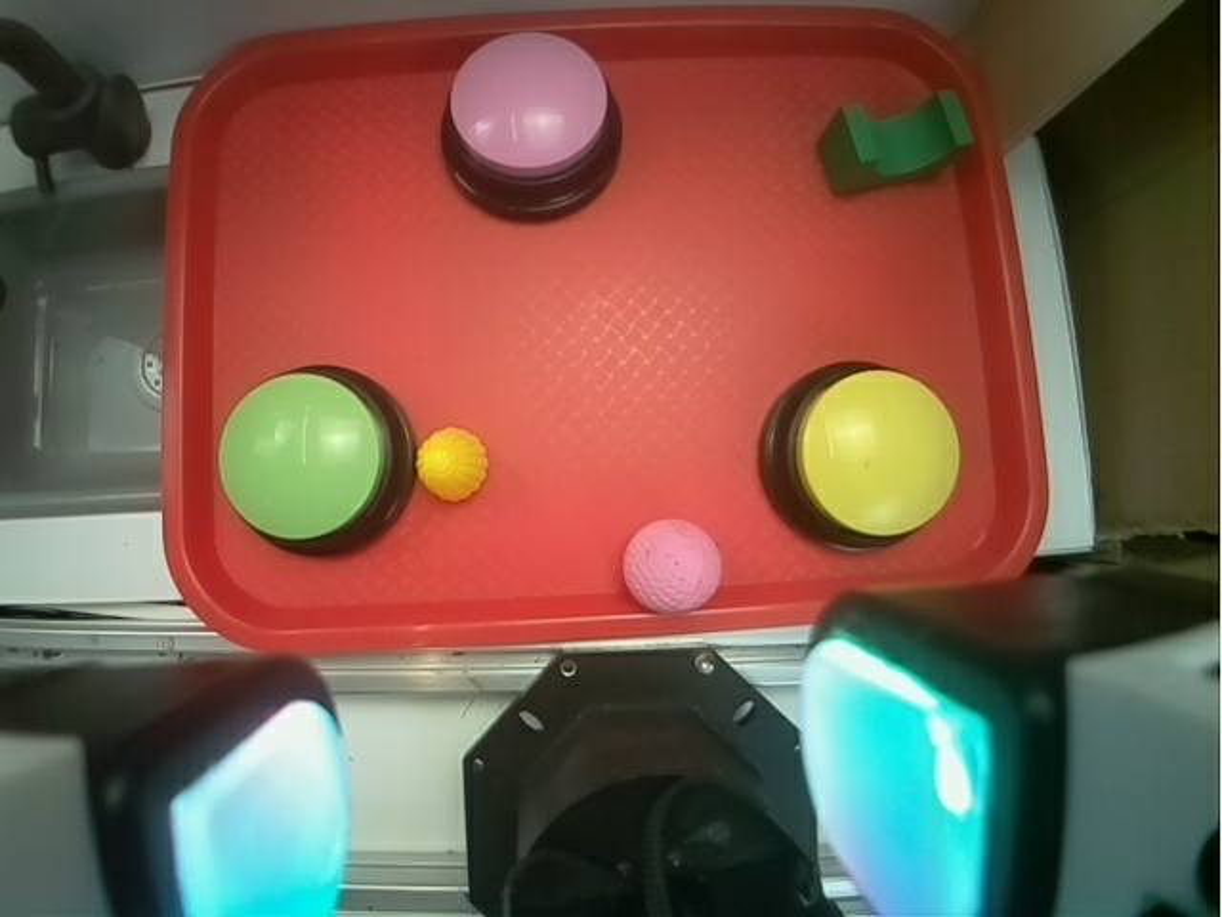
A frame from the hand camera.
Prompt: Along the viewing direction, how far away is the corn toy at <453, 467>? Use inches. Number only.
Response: 10.5

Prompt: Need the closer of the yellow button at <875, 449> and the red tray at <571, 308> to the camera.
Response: yellow button

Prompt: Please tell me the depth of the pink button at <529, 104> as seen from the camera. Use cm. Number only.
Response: 28.1

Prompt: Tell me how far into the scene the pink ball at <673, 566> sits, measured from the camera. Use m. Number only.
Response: 0.259

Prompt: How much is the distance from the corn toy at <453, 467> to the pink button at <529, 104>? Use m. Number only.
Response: 0.169

